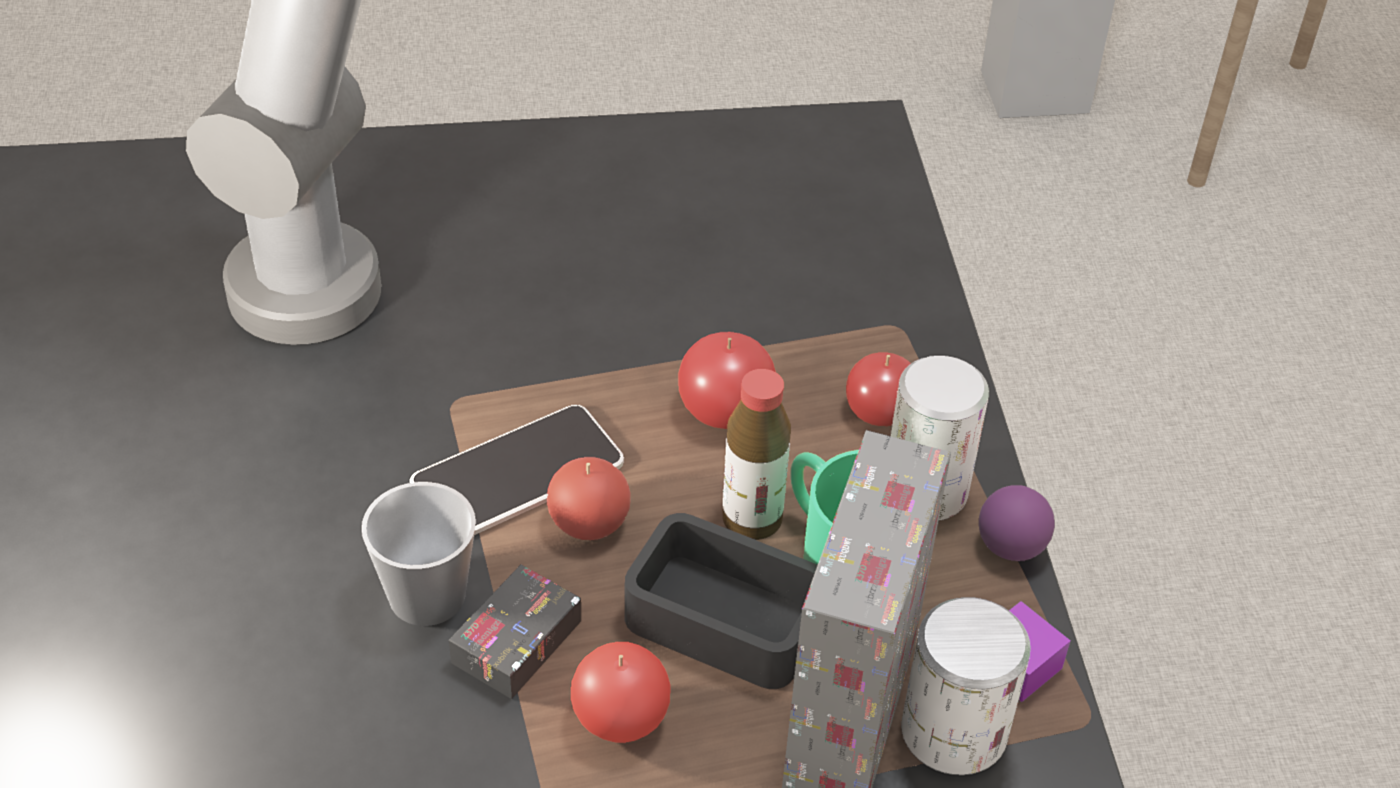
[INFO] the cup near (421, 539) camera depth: 1.37m.
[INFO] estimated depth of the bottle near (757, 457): 1.35m.
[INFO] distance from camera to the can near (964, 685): 1.20m.
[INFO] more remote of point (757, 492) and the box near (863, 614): Point (757, 492).
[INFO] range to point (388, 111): 2.89m.
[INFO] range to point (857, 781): 1.22m.
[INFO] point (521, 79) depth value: 2.96m.
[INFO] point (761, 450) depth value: 1.35m.
